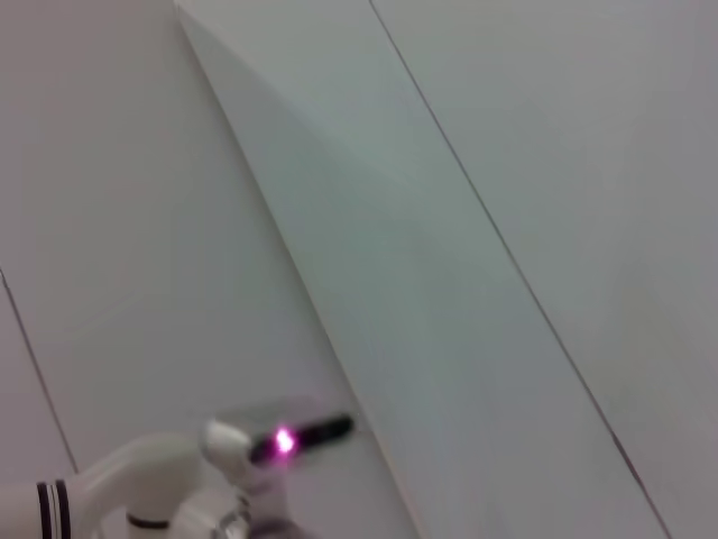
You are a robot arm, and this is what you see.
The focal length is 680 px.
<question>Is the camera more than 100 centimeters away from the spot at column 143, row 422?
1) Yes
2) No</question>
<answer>2) No</answer>
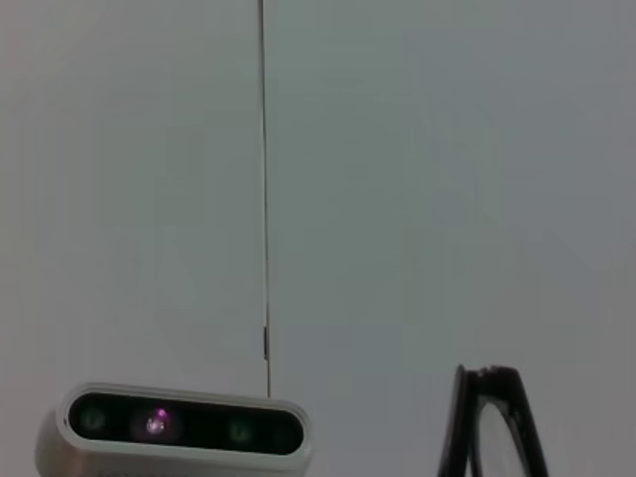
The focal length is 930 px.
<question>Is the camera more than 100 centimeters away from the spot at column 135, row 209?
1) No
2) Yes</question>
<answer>1) No</answer>
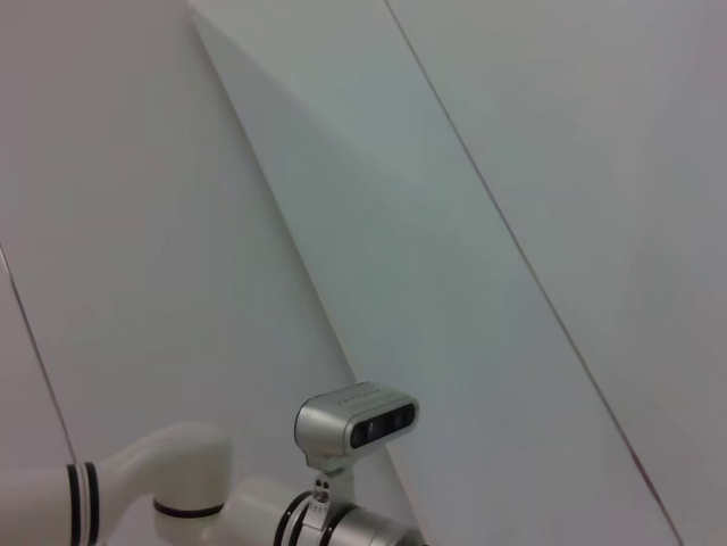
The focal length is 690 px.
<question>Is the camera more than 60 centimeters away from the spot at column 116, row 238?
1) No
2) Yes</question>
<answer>2) Yes</answer>
